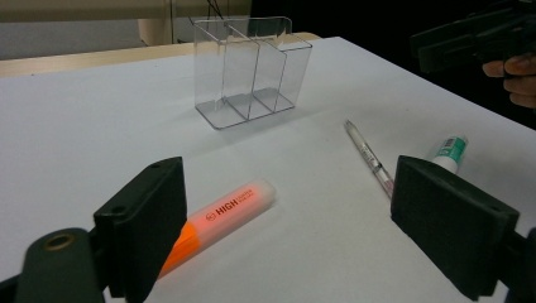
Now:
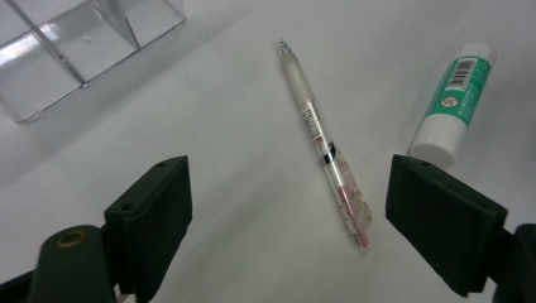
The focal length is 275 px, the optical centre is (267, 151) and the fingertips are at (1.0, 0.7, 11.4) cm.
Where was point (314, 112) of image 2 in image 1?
[367, 148]
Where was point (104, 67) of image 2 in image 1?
[256, 116]
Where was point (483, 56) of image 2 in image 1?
[459, 136]
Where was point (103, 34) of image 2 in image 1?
[255, 105]
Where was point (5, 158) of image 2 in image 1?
[209, 141]
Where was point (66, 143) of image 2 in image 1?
[238, 141]
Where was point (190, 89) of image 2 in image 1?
[298, 132]
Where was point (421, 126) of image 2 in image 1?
[430, 159]
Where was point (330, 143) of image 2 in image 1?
[378, 162]
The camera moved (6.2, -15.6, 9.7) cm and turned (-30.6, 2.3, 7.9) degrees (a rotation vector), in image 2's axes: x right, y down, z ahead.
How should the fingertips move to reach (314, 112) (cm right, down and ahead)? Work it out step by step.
Same point in image 1: (367, 148)
Lens distortion: small
Without the rotation = (367, 148) rotated by (30.6, -2.3, -7.9) degrees = (359, -31)
Parallax in y = -31 - 112 = -143 px
Pixels from centre = -31 - 151 = -182 px
Depth = (focal length · move down - pixels from centre · move ahead) / parallax = (275 · (-15.6) - (-182) · 9.7) / (-143) = (-4290 - (-1765.4)) / (-143) = -2524.6 / (-143) = 17.7 cm
Right of the camera = (x - centre x) · depth / focal length = (314 - 267) · 17.7 / 275 = 3.0 cm
Down from the camera = (y - centre y) · depth / focal length = (112 - 151) · 17.7 / 275 = -2.5 cm
Offset = (right, down, depth) - fingertips = (3.0, -2.5, 17.7) - (1.0, 0.7, 11.4) = (2.0, -3.2, 6.3) cm
Between the fingers? no
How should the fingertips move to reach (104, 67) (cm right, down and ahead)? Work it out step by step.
Same point in image 1: (256, 116)
Lens distortion: small
Without the rotation = (256, 116) rotated by (30.6, -2.3, -7.9) degrees = (222, -59)
Parallax in y = -59 - 67 = -126 px
Pixels from centre = -59 - 151 = -210 px
Depth = (focal length · move down - pixels from centre · move ahead) / parallax = (275 · (-15.6) - (-210) · 9.7) / (-126) = (-4290 - (-2037)) / (-126) = -2253 / (-126) = 17.9 cm
Right of the camera = (x - centre x) · depth / focal length = (104 - 267) · 17.9 / 275 = -10.6 cm
Down from the camera = (y - centre y) · depth / focal length = (67 - 151) · 17.9 / 275 = -5.5 cm
Offset = (right, down, depth) - fingertips = (-10.6, -5.5, 17.9) - (1.0, 0.7, 11.4) = (-11.6, -6.2, 6.5) cm
Between the fingers? no
